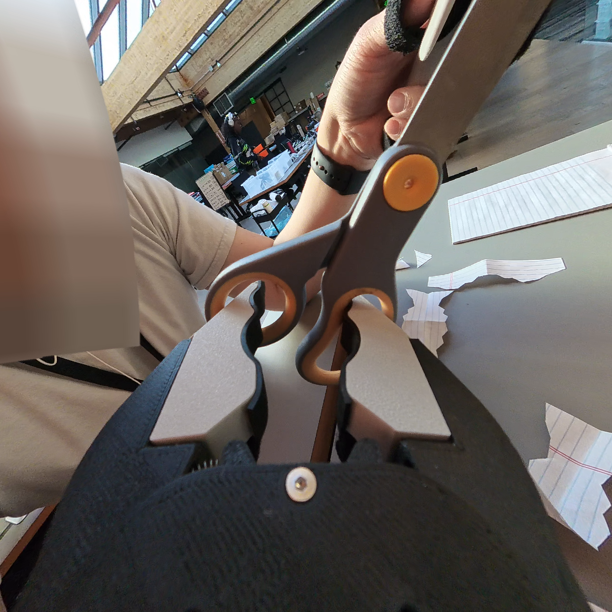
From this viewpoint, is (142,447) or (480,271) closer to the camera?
(142,447)

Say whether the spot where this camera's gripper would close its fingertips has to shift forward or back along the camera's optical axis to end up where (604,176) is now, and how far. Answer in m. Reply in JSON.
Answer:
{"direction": "forward", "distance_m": 0.145}

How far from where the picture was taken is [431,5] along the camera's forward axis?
11.9 centimetres

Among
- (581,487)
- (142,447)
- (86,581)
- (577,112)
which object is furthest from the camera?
(577,112)

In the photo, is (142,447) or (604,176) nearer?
(142,447)

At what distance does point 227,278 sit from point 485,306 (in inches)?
10.46

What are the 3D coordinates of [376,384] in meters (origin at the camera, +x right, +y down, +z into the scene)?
(0.021, 0.023, 0.076)

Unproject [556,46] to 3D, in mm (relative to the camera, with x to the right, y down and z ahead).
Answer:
(3721, -3859, 3821)

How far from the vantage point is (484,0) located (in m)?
0.069

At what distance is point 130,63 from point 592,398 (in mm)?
7041

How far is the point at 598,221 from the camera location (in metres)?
0.267

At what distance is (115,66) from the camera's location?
465.5 cm

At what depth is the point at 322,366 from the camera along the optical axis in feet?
1.028

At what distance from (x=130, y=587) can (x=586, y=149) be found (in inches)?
22.60

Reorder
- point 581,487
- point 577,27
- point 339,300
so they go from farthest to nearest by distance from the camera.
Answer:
point 577,27, point 581,487, point 339,300

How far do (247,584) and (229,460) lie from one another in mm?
21

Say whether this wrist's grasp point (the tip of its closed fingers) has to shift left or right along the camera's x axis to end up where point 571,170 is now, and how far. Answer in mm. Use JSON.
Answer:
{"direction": "right", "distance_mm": 346}

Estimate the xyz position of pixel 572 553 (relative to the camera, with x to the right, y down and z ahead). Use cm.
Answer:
(14.2, 13.1, 13.6)

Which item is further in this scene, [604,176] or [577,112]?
[577,112]

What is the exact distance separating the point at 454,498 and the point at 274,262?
0.292 ft

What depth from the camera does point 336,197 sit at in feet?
0.889

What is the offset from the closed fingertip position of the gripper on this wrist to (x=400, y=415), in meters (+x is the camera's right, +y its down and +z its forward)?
(0.026, 0.042, -0.086)

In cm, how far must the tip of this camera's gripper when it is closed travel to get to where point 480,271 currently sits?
23.5

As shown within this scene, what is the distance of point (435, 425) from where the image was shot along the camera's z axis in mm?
65

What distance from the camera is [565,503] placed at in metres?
0.149

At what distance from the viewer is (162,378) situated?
78 millimetres

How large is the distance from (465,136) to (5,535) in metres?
4.816
